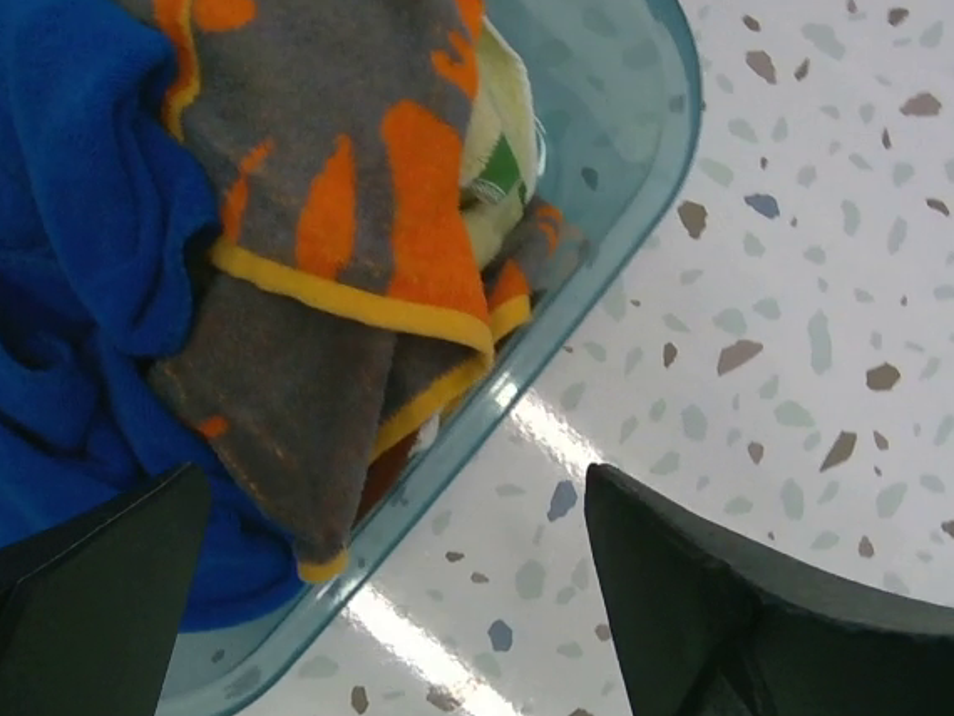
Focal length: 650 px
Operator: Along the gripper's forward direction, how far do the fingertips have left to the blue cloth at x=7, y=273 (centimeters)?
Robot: About 8.7 centimeters, forward only.
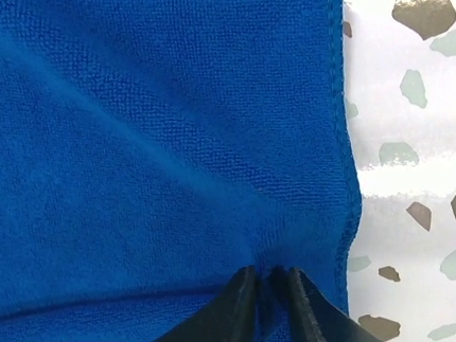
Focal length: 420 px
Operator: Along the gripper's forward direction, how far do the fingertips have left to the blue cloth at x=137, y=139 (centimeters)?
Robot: About 3.6 centimeters, forward only.
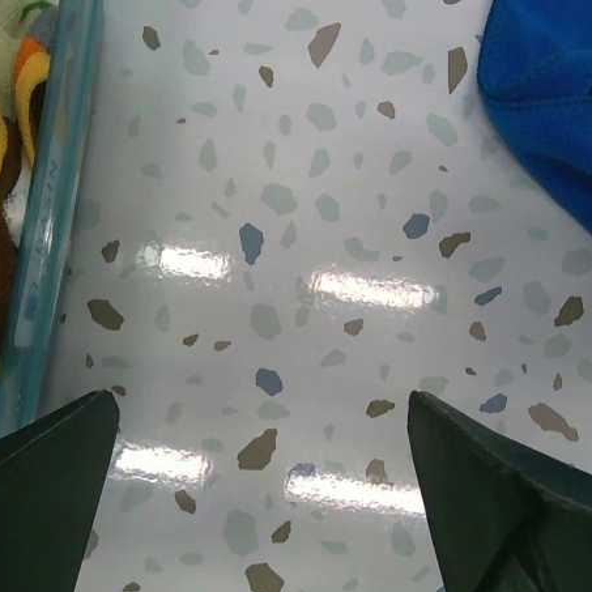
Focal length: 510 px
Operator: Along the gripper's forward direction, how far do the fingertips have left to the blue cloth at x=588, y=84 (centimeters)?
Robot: About 16.5 centimeters, forward only.
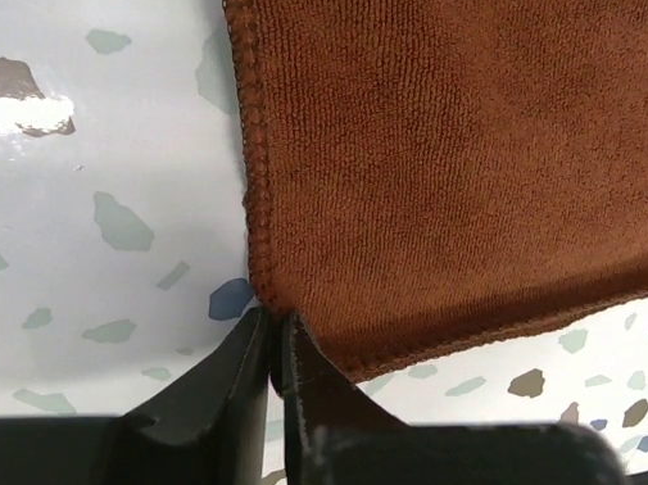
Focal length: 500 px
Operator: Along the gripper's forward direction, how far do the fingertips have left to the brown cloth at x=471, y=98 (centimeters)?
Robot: About 3.3 centimeters, forward only.
